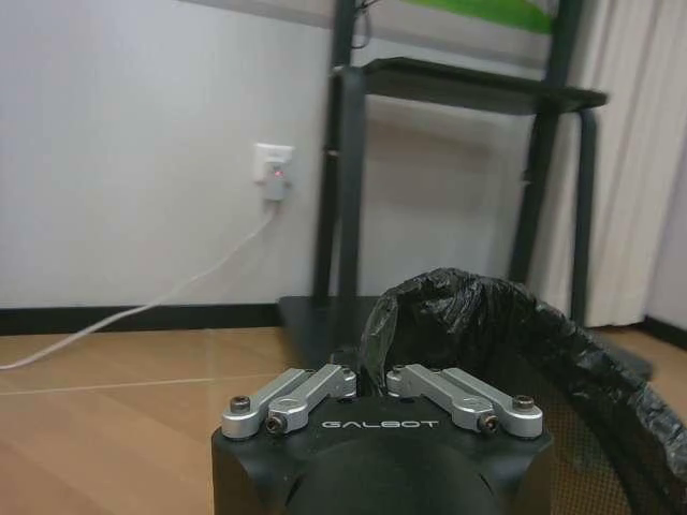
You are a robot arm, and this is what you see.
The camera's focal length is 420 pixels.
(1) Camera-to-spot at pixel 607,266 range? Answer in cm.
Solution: 114.2
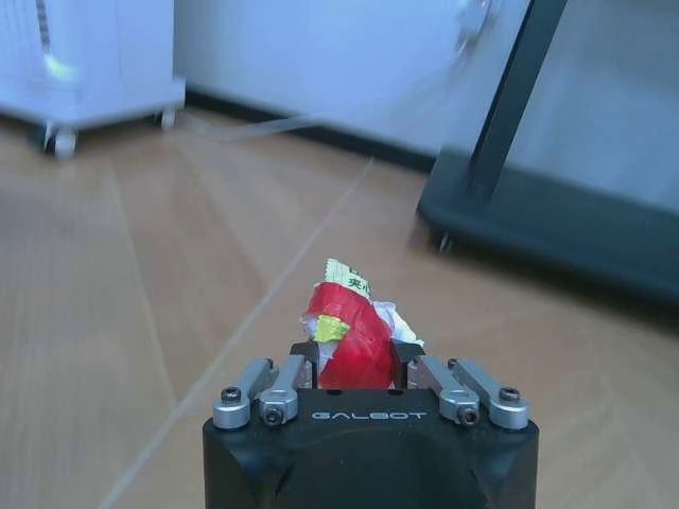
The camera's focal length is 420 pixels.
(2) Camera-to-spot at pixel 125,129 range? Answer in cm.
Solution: 85.3
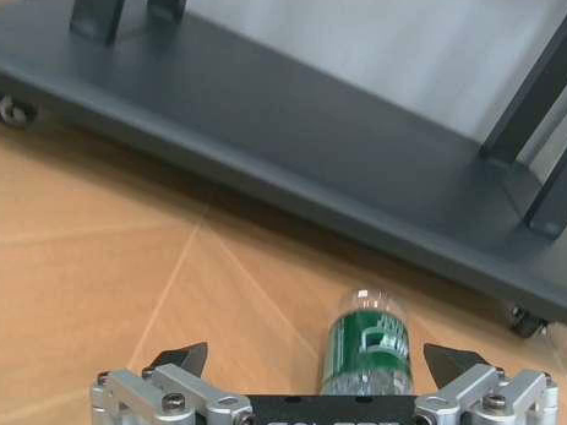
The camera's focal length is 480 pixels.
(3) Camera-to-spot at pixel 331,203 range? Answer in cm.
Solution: 40.1
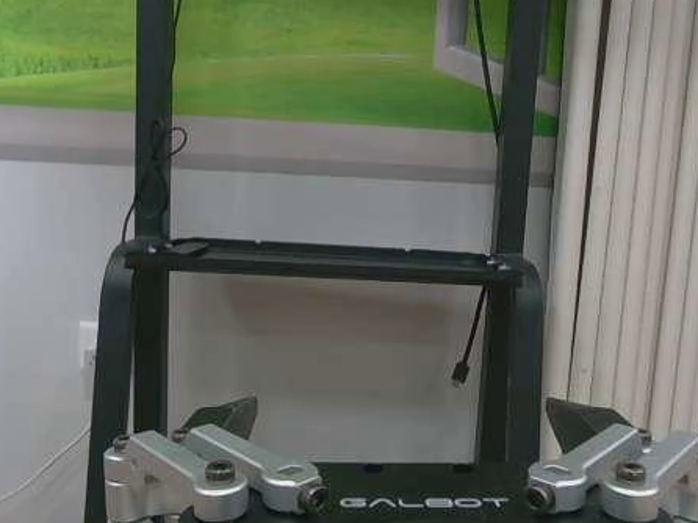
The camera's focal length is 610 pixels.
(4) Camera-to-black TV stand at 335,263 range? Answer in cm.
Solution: 72.1
